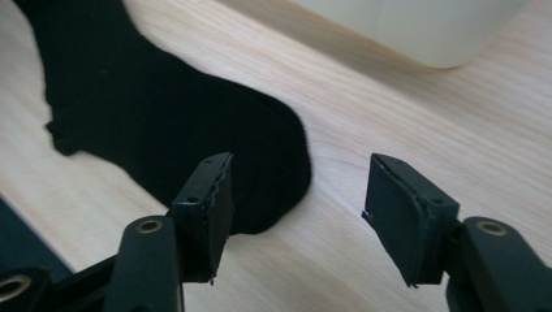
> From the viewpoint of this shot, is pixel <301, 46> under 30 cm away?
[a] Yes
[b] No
[a] Yes
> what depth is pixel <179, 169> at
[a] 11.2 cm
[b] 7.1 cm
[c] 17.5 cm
[c] 17.5 cm
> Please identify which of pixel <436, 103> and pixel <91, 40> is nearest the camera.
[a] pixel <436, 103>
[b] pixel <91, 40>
[a] pixel <436, 103>
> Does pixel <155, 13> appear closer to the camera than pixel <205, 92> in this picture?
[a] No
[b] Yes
[a] No
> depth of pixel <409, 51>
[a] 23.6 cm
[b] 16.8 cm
[b] 16.8 cm
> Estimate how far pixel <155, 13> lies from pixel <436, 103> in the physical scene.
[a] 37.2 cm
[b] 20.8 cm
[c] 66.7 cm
[b] 20.8 cm
